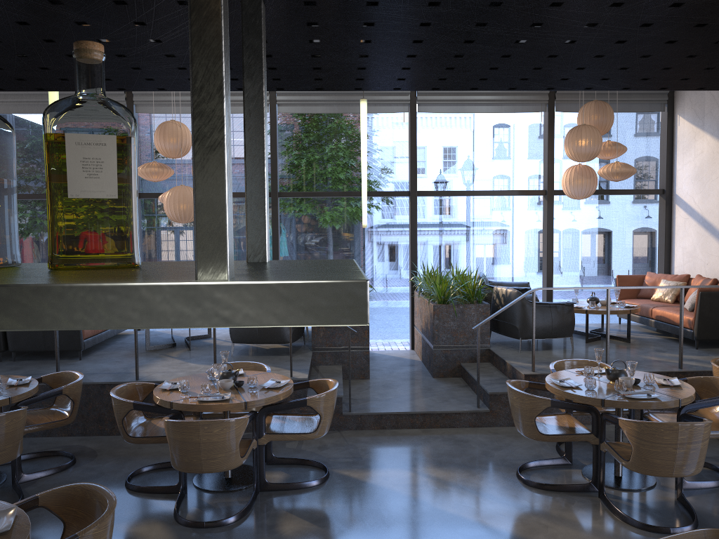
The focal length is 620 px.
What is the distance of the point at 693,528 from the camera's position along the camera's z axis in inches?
160

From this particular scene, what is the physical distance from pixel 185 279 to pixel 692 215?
972 cm

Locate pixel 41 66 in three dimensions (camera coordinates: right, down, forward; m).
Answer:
(-0.61, -0.39, 1.19)

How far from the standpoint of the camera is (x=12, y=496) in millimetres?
4719

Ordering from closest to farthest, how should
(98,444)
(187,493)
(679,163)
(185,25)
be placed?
(185,25) < (187,493) < (98,444) < (679,163)

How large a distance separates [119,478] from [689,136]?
855cm

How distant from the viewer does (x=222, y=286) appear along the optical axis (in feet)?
1.76

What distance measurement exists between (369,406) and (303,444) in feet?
2.98

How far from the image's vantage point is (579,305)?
8.13m

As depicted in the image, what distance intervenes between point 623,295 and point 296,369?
214 inches

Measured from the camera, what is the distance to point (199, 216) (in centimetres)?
56

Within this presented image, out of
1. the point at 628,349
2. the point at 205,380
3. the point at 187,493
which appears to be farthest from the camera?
the point at 628,349

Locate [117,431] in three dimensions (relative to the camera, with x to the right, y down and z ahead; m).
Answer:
(-2.37, 1.60, 6.11)

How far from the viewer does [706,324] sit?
731 cm

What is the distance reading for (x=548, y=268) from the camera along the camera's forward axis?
9.43 m

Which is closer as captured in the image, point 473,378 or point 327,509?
point 327,509

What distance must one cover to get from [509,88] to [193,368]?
5.83m

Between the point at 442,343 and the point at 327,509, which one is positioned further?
the point at 442,343

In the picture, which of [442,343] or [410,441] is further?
[442,343]

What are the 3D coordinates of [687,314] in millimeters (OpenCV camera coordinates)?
(4011, 546, 7625)

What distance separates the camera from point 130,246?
74cm

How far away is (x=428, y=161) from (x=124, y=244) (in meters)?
26.2

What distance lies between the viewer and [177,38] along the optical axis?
1.03 meters
